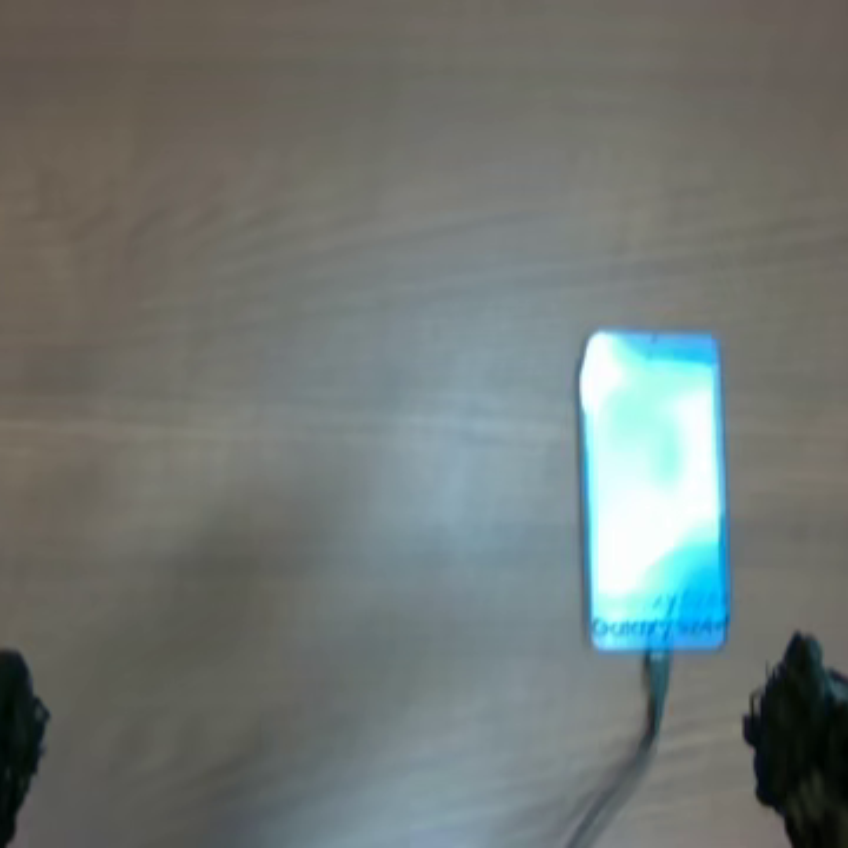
Query: Does aligning the hand with the phone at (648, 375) involve moving right?
Result: Yes.
Query: What distance along the pointing axis separates the jaws from the phone?
Result: 12.5 inches.
